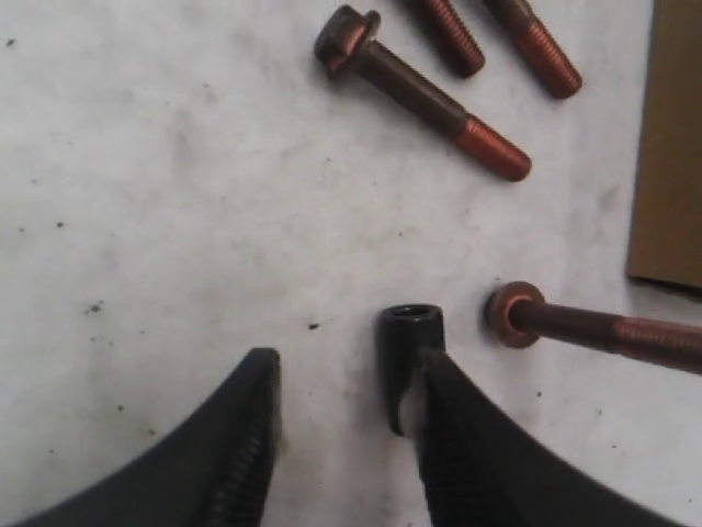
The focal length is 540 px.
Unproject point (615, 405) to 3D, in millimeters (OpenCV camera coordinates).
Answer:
(93, 59, 191)

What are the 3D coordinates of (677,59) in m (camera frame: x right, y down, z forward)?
(0.104, -0.057, 0.173)

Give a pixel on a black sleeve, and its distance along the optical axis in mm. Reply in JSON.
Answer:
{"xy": [408, 351], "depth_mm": 144}

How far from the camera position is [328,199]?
14.8 centimetres

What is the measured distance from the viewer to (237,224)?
0.140 meters

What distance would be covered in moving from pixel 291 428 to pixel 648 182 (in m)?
0.140

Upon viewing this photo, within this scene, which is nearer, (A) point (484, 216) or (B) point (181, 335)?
(B) point (181, 335)

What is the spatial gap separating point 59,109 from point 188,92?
0.029 metres

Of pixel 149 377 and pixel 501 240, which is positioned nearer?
pixel 149 377

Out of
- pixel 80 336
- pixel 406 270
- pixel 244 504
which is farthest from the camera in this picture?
pixel 406 270

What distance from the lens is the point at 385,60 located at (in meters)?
0.141

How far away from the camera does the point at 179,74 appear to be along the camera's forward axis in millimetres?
133

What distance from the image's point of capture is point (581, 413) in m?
0.185

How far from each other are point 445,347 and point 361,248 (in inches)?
1.64

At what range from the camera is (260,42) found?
0.457ft

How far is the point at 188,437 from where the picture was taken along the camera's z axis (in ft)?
0.262

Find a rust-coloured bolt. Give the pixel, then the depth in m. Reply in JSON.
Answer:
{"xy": [592, 331], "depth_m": 0.135}

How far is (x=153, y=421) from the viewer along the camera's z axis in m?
0.135

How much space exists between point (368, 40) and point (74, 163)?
76 mm
